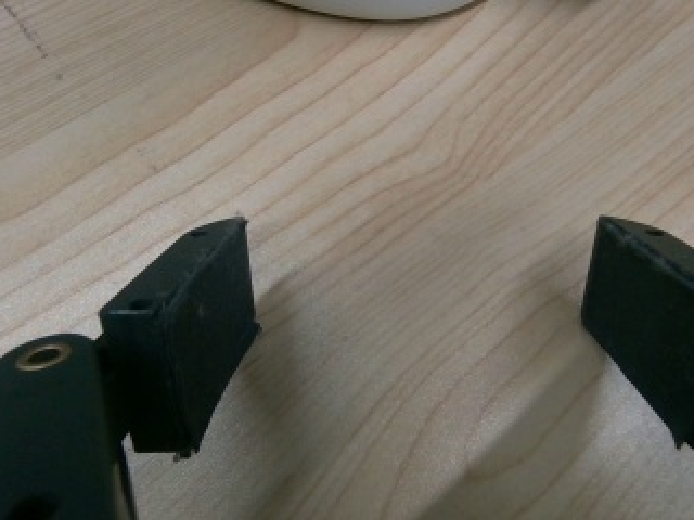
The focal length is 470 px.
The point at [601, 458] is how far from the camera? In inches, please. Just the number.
3.5
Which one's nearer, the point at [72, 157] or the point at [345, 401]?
point at [345, 401]
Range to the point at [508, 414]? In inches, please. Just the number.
3.7
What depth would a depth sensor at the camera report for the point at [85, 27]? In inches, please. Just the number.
5.9
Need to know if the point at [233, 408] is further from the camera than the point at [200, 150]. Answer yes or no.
no
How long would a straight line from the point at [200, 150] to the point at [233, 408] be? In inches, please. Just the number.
2.7
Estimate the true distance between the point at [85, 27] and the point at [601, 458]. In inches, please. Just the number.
7.2
